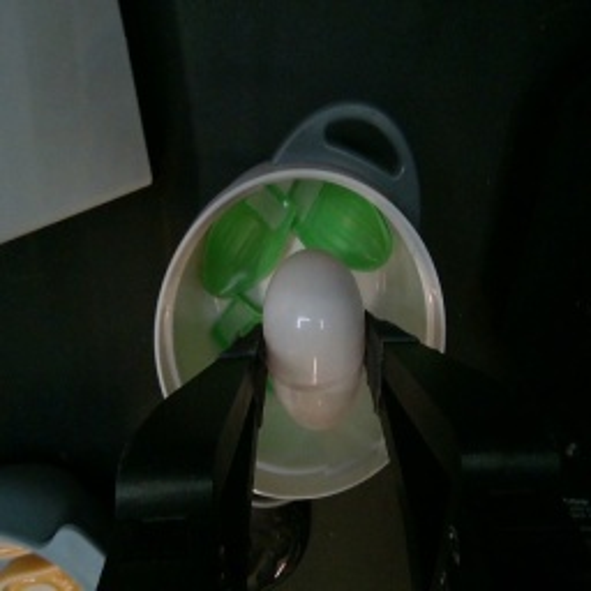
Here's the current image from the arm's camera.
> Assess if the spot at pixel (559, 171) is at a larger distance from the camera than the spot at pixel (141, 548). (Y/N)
Y
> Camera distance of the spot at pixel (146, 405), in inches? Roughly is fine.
8
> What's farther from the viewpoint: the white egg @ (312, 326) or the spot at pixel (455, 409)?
white egg @ (312, 326)
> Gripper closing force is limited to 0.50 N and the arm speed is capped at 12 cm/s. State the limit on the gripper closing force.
The gripper closing force is limited to 0.50 N.
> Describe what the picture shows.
A black gripper holds a white egg-shaped object over a round white container with green plastic items inside, on a dark surface.
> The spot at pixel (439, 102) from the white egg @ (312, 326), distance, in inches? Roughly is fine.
4
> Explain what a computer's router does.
A router passes data between networks, such as a home network and the internet.
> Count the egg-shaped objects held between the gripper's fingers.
Just one.
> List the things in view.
White egg-shaped object, black gripper fingers, round container with a grey handle, green plastic items, pale flat object, part of another grey container with orange contents.
